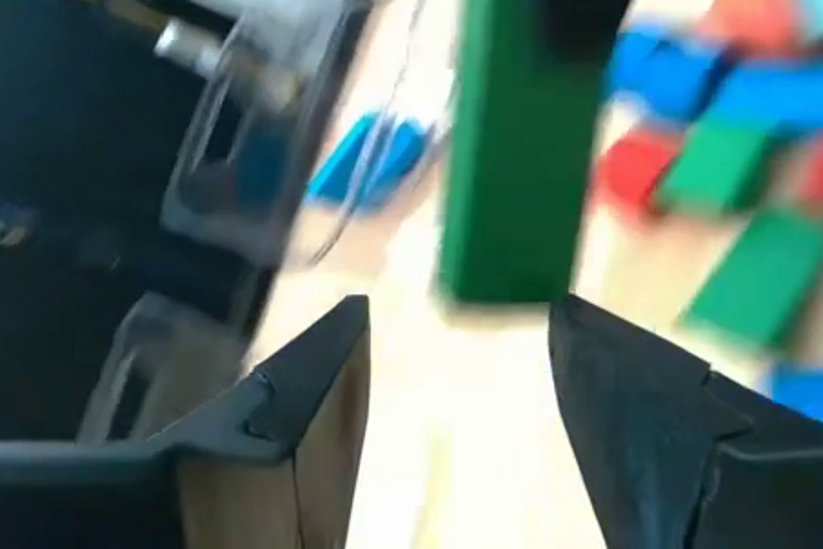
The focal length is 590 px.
[request] If I nudge the long green block @ 763,282 horizontally to increase its separation from the gripper, does it move left or right?
[reply] Right.
[request] In a left-right mirrored copy of this photo, which side shows the long green block @ 763,282, right or left?
[reply] Left.
